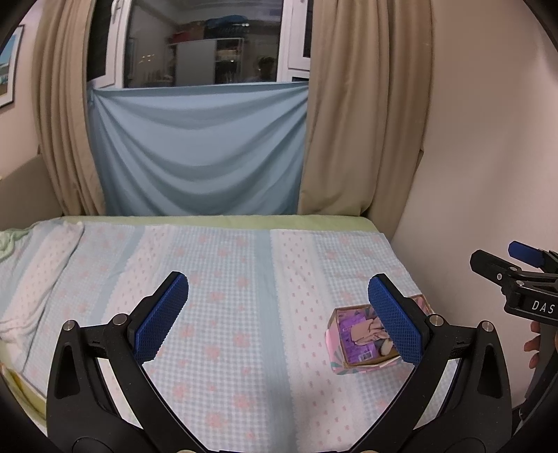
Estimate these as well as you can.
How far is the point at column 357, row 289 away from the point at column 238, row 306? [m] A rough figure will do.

About 0.42 metres.

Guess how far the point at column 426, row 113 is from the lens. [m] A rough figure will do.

About 0.79 metres.

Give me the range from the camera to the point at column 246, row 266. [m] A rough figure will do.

About 0.78 metres.

